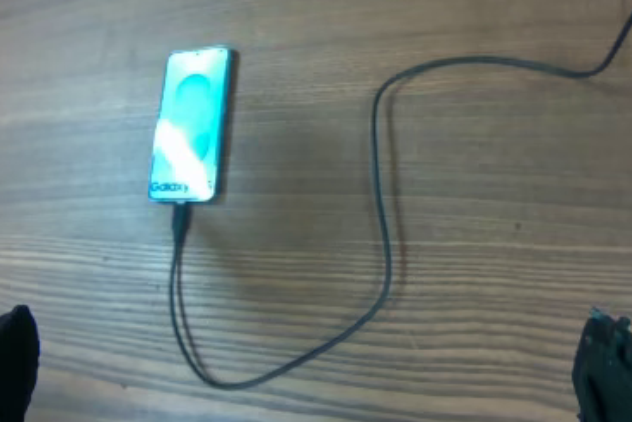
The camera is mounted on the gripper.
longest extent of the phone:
143 millimeters
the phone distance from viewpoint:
498 millimeters
